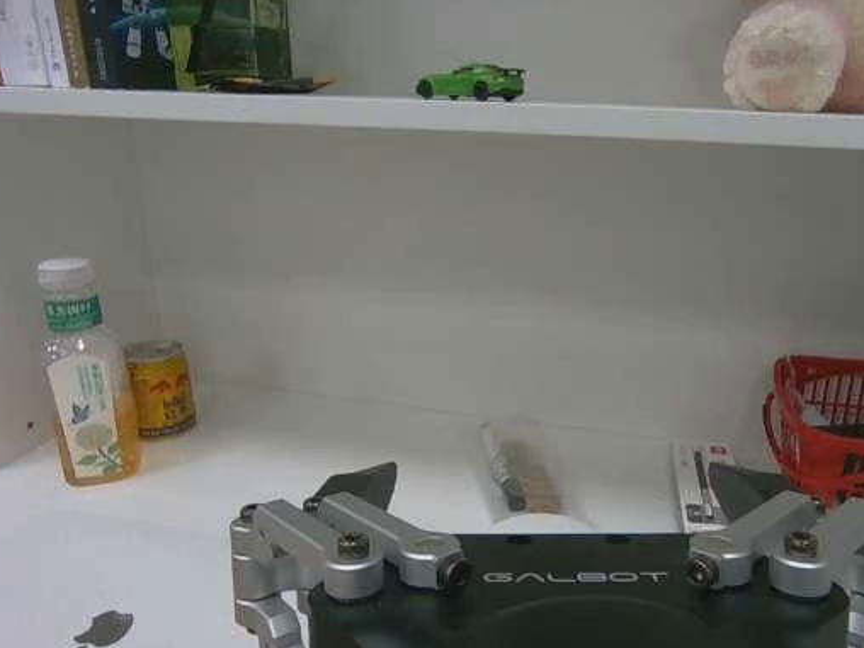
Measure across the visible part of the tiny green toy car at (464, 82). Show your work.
True size ≈ 7.9 cm
Edges: (417, 82), (524, 82)
Size in pixels = 524 - 417 = 107 px
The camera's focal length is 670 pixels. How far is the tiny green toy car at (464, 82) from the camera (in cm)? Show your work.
Distance from the camera = focal length × true size / size in pixels = 670 × 7.9 / 107 = 49.5 cm
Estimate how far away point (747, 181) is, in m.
0.622
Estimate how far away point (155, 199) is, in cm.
76.8
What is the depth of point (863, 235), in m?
0.615
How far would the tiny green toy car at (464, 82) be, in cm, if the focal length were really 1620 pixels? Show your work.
Distance from the camera = focal length × true size / size in pixels = 1620 × 7.9 / 107 = 119.6 cm
